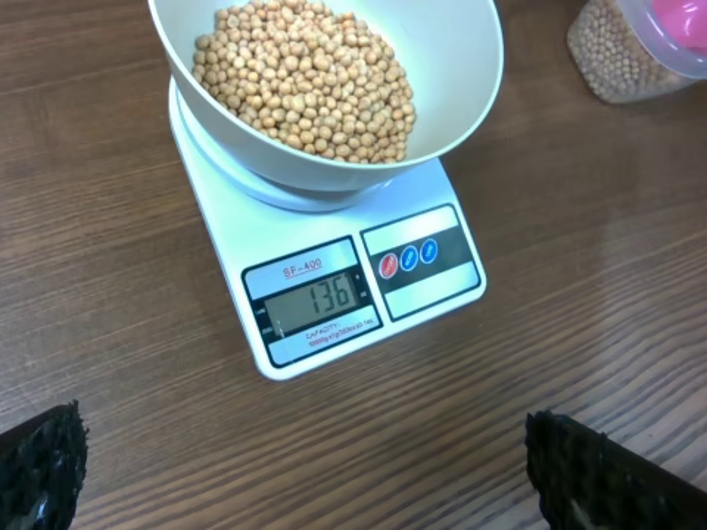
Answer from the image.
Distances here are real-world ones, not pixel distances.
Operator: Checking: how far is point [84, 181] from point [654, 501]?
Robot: Roughly 27.7 cm.
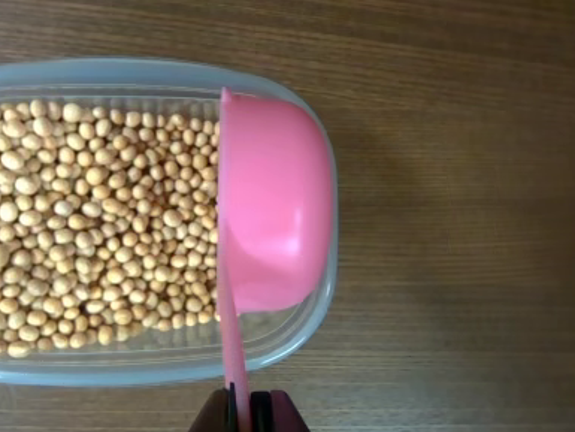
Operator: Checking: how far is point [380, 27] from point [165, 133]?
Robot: Roughly 14.1 cm.
